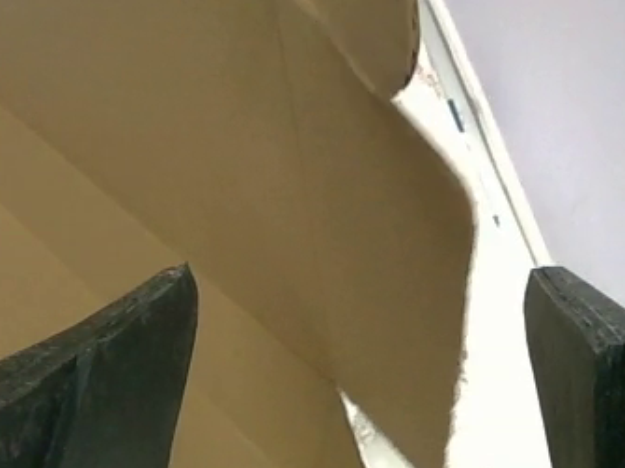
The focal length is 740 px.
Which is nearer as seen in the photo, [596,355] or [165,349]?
[596,355]

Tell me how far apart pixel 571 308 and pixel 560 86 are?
0.506 metres

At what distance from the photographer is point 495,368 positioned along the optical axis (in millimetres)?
552

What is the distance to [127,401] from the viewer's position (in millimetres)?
112

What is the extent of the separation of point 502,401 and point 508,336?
0.053m

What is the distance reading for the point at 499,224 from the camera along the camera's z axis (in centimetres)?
62.7

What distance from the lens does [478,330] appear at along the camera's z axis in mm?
567

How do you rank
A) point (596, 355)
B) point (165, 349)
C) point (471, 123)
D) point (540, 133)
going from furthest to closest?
point (471, 123) > point (540, 133) > point (165, 349) > point (596, 355)

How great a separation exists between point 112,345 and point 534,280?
8.0 centimetres

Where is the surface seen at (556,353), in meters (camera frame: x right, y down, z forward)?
(0.041, 0.020, 0.122)

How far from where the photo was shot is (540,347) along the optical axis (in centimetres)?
13.6

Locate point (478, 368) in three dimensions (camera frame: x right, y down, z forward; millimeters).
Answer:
(126, 101, 550)

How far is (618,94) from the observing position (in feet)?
1.672

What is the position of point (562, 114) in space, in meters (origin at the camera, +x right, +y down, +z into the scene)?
(0.205, -0.098, 0.580)

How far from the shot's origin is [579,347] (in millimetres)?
108

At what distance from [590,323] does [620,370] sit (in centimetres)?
1.6

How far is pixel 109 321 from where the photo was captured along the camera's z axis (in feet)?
0.380

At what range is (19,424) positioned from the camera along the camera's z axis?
0.082m

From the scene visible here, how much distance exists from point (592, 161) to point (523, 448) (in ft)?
0.728

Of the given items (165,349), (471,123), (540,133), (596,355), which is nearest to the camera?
(596,355)

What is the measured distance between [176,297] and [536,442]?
45.7 centimetres
